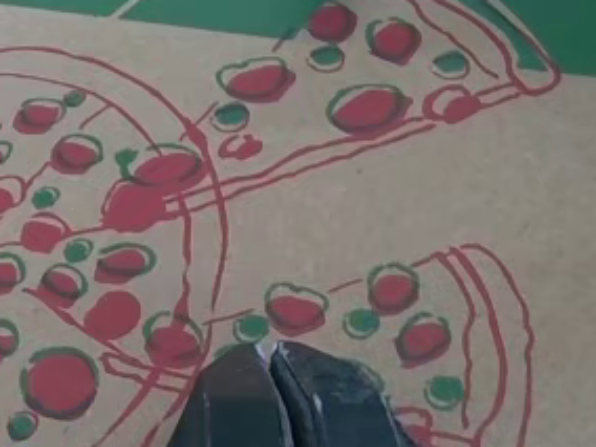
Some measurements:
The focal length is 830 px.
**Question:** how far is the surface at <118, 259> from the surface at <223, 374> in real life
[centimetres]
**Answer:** 3.6 centimetres

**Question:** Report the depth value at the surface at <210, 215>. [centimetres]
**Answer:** 12.5 centimetres

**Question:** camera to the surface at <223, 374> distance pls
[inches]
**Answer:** 3.6 inches

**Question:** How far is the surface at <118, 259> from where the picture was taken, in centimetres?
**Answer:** 12.0 centimetres

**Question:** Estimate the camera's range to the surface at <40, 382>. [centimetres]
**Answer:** 10.7 centimetres

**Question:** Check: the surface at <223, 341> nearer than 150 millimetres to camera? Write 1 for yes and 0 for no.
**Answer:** 1

